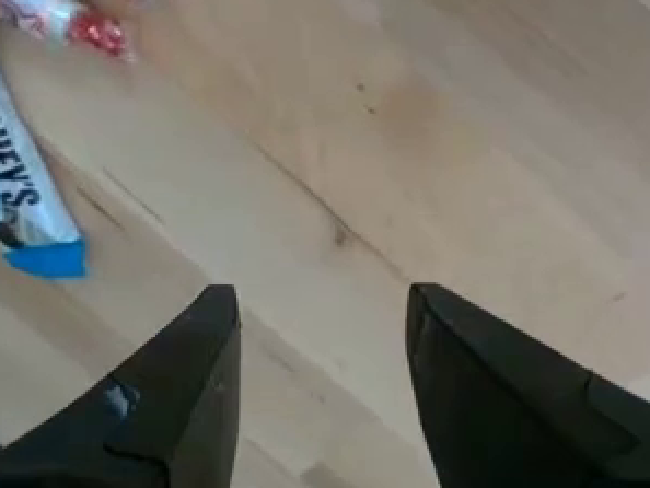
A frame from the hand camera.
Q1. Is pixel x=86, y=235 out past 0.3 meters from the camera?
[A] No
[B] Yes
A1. [A]

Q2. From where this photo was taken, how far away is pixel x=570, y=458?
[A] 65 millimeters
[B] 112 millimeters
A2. [A]

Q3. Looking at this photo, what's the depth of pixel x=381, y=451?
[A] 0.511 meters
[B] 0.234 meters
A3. [B]

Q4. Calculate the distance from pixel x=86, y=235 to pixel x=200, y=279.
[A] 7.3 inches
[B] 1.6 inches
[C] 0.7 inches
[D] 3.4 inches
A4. [B]

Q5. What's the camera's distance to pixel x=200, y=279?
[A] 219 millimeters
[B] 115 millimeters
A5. [A]

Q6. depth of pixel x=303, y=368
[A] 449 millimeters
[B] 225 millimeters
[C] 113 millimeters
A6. [B]

